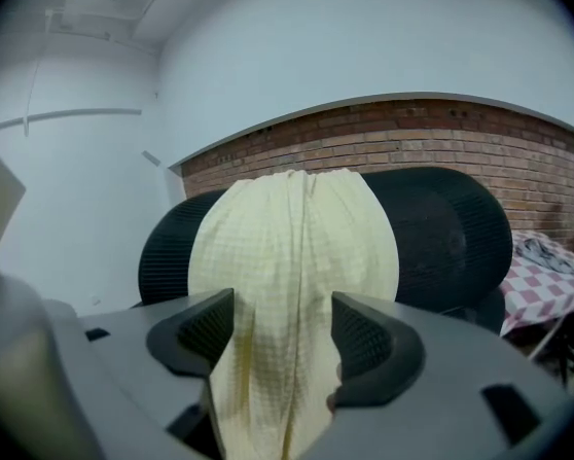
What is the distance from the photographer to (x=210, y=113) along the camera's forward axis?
0.851 meters

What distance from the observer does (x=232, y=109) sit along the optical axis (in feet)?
2.541

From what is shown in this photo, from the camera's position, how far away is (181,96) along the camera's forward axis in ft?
2.958

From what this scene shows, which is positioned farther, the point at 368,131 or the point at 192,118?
the point at 192,118

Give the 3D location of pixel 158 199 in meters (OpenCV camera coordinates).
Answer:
(-1.309, -0.299, 1.300)

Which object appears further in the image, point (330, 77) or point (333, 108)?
point (333, 108)

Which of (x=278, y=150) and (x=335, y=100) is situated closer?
(x=335, y=100)

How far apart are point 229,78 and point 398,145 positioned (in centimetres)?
106.5

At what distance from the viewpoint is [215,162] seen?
3.766 ft

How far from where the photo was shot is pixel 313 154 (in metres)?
0.808

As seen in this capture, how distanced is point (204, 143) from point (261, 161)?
0.476 m

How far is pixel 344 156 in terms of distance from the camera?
0.741m

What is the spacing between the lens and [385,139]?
0.619 meters

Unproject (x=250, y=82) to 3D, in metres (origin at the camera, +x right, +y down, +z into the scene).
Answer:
(-0.207, -0.844, 0.666)

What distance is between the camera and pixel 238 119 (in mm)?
788

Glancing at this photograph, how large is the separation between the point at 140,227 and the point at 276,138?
1.511 metres

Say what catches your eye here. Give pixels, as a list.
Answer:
- cloth [292, 264]

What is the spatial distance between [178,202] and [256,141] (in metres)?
1.152
